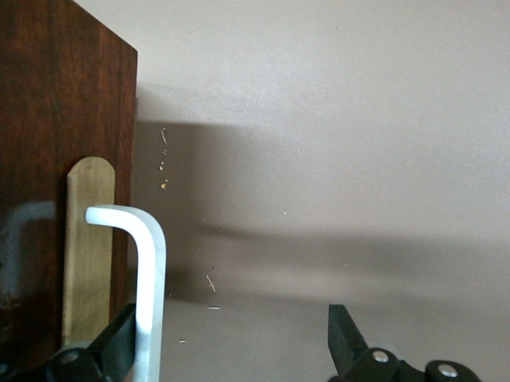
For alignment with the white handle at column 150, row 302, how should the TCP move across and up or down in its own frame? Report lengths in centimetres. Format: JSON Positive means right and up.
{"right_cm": -3.7, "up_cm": 1.7}
